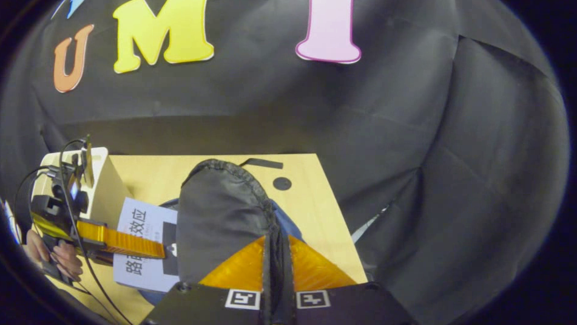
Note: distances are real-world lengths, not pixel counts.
distance from pixel x=278, y=30 to pixel x=425, y=209: 83.6 centimeters.
pixel x=425, y=209-pixel x=278, y=30 closer to camera: Pixel x=278, y=30.
pixel x=315, y=74 to pixel x=324, y=26 dist: 15.7 centimeters.
pixel x=324, y=26 camera depth: 38.9 centimeters.
depth offset pixel x=175, y=124 relative to pixel x=315, y=74: 7.5 centimeters.
nearer item, pixel x=367, y=258 vs pixel x=259, y=291: Pixel x=259, y=291.
